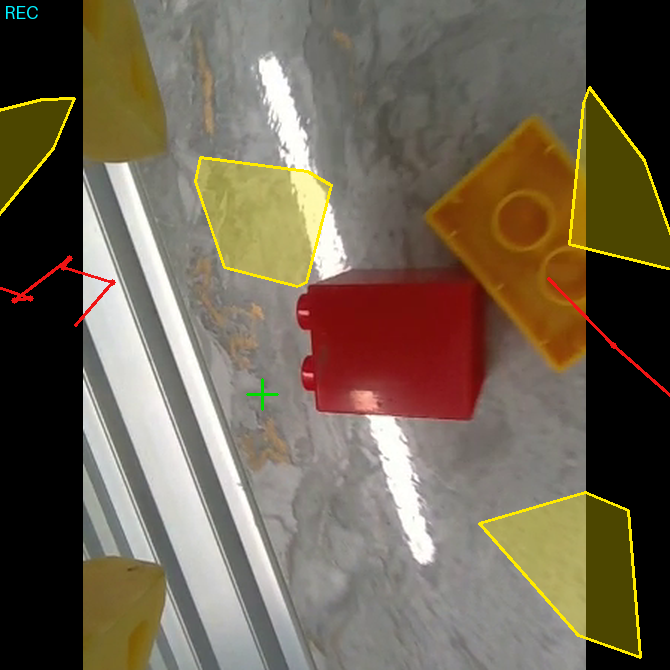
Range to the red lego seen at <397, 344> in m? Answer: I'd say 0.133 metres.
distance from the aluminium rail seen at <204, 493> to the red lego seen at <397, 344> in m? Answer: ~0.107 metres
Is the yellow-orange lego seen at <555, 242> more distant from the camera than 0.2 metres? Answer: Nope.
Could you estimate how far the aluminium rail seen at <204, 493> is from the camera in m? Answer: It's roughly 0.205 metres from the lens.
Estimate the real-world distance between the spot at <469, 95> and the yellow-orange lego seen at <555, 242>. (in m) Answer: Approximately 0.047 metres.
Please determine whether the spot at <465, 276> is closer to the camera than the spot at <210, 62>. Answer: Yep.
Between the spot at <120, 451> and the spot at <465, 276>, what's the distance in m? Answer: They're about 0.142 metres apart.
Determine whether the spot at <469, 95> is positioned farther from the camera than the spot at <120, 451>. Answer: Nope.
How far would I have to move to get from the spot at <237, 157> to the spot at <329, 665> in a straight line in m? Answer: It comes to 0.171 metres.
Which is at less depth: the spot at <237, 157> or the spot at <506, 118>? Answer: the spot at <506, 118>
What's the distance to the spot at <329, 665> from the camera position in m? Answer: The camera is 0.200 metres from the spot at <329, 665>.
